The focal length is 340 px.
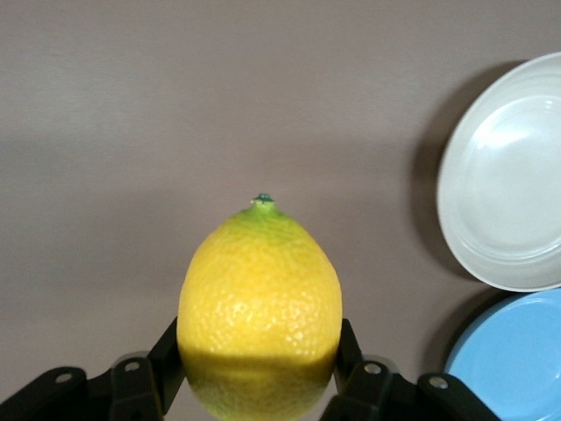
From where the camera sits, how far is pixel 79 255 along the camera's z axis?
0.912ft

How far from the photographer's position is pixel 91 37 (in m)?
0.24

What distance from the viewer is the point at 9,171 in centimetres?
25.6

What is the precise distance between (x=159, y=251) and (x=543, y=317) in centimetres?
37.7

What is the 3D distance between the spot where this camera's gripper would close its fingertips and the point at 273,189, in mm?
146

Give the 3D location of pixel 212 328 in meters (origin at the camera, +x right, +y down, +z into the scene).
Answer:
(-0.023, 0.037, 0.108)

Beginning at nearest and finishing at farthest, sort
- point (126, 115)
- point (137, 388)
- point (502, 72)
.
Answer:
point (137, 388) → point (126, 115) → point (502, 72)

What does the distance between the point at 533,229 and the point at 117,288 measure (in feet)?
1.25

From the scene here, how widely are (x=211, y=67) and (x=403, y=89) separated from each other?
0.504 ft

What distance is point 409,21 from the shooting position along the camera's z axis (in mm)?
263

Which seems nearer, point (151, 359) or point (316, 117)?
point (151, 359)

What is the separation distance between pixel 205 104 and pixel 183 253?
12.4 cm

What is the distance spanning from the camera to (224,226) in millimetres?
128

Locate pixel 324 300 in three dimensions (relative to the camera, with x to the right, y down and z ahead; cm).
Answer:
(1.4, 3.0, 11.9)

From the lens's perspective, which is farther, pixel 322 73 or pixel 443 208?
pixel 443 208

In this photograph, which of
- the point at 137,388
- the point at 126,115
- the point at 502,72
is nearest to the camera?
the point at 137,388

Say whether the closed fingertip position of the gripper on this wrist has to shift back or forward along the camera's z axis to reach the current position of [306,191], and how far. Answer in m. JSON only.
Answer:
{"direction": "forward", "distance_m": 0.123}

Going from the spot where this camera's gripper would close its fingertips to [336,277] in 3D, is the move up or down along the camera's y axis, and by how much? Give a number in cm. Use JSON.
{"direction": "up", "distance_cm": 3.7}

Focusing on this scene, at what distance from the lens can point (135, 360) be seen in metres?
0.12

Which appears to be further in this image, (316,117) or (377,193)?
(377,193)

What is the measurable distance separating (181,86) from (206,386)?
217 mm

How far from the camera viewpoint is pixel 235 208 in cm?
28.4

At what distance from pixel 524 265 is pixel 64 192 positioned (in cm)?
40.9

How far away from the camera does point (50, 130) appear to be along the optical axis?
25.3 cm

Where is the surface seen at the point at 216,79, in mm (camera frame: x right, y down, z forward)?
(-51, -103, 259)

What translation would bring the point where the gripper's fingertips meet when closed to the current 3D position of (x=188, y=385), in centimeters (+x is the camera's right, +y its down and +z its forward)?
(-7.6, 9.3, 14.2)

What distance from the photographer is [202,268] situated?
11.9cm
